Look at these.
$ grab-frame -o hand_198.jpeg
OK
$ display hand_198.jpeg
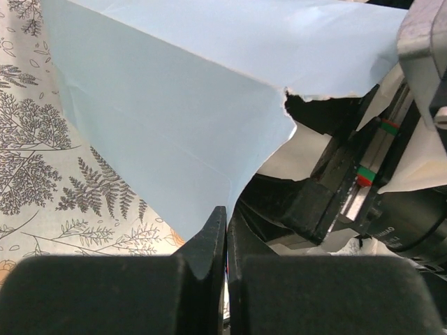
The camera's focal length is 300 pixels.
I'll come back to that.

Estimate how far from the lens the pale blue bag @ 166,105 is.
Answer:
~15.4 cm
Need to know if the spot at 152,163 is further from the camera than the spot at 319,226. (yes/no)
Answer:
yes
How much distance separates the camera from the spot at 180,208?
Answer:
~17.6 cm
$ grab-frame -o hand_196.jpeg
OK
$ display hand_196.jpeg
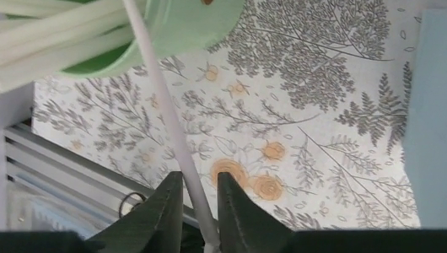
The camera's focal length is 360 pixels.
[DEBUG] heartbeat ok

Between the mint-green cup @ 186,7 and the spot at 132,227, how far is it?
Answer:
~15.8 cm
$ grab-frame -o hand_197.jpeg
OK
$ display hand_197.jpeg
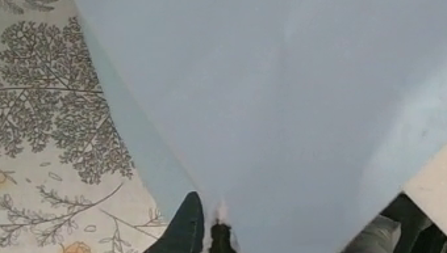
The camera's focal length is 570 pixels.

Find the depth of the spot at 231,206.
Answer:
~11.7 cm
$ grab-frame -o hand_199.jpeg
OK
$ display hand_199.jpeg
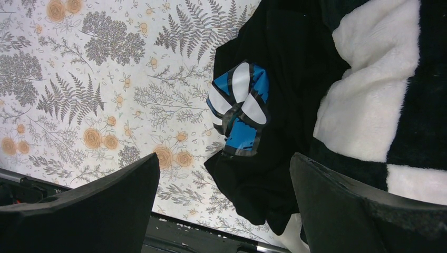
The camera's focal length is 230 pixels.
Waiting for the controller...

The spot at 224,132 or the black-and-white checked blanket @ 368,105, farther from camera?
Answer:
the spot at 224,132
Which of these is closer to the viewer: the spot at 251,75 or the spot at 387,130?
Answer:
the spot at 387,130
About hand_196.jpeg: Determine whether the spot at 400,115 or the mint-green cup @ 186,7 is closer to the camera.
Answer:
the mint-green cup @ 186,7
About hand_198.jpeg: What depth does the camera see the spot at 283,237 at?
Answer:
~13.8 cm
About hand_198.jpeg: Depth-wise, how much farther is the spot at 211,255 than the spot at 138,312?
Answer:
~5.4 cm
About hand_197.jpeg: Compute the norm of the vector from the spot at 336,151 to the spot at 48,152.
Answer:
~26.9 cm
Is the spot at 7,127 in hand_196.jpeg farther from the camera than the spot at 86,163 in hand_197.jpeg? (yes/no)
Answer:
yes
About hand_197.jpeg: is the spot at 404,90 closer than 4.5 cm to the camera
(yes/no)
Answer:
no
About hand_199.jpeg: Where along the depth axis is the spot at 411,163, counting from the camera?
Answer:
~17.4 cm
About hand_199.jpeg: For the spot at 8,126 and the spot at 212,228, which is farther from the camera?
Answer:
the spot at 8,126
